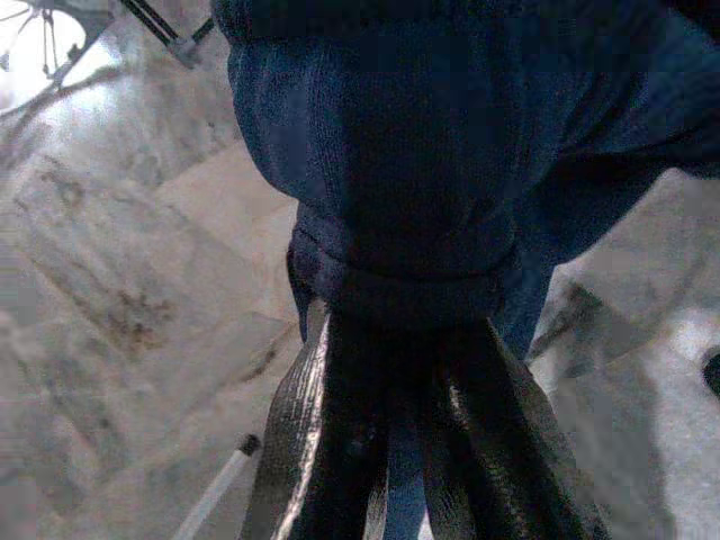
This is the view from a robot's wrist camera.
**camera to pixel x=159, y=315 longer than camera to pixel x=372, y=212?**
Yes.

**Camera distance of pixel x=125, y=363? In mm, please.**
Approx. 893 mm.

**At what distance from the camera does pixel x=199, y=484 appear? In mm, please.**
Approx. 770 mm.

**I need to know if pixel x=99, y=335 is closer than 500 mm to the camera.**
No.

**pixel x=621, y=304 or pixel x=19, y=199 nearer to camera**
Pixel x=621, y=304.

